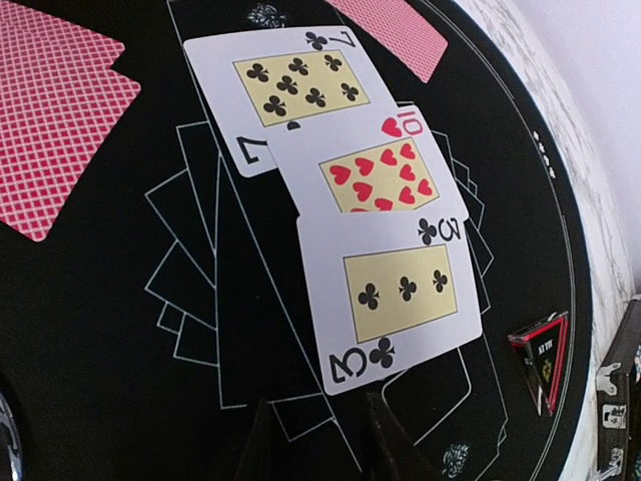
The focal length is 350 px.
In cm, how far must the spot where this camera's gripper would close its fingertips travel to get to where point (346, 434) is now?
2.5

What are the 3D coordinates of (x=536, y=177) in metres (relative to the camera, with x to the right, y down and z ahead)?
(0.163, -0.044, 0.212)

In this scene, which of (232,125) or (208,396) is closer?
(208,396)

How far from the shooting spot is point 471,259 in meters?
0.16

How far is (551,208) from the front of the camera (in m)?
0.21

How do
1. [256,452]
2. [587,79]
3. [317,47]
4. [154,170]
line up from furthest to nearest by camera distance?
[587,79] → [317,47] → [154,170] → [256,452]

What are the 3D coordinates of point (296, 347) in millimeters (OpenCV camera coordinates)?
(-5, 35, 108)

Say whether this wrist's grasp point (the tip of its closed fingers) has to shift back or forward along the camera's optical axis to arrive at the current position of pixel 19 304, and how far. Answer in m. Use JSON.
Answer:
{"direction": "back", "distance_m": 0.021}

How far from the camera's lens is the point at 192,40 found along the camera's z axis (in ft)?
0.38

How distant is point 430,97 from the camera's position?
6.72 inches

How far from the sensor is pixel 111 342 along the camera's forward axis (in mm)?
84

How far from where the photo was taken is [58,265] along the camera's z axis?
0.08 metres

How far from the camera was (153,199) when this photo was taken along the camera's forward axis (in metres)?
0.10

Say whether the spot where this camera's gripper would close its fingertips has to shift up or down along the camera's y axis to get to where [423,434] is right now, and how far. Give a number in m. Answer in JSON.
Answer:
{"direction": "down", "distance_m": 0.030}

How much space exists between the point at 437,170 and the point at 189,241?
0.387ft

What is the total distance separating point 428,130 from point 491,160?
5.5 centimetres

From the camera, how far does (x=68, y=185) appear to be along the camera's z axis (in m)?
0.09

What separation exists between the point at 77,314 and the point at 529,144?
0.28 metres

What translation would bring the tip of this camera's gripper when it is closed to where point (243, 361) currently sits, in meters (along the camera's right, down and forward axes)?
(-0.022, -0.014, 0.006)

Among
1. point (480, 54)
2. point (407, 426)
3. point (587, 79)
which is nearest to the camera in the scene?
point (407, 426)

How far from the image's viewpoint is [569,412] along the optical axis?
18.3cm

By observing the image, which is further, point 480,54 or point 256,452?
point 480,54

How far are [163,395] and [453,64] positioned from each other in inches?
9.22

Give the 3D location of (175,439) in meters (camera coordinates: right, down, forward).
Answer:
(-0.040, 0.059, 0.085)

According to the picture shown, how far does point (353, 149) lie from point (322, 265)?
1.97 inches
